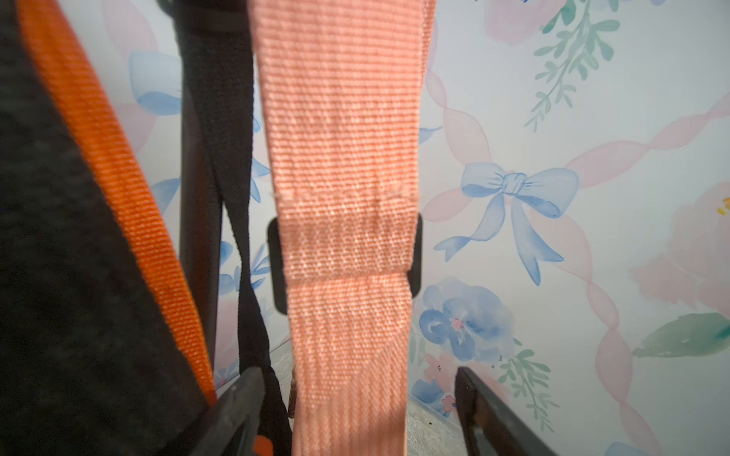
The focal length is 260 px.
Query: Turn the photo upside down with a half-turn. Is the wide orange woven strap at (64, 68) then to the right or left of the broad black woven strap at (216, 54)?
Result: Right
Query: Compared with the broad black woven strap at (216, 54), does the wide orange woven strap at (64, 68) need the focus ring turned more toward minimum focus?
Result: Yes
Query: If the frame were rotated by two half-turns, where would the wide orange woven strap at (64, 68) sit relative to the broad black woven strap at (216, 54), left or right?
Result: Left
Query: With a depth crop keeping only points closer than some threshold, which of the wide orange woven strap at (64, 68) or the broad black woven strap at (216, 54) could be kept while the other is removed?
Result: The wide orange woven strap
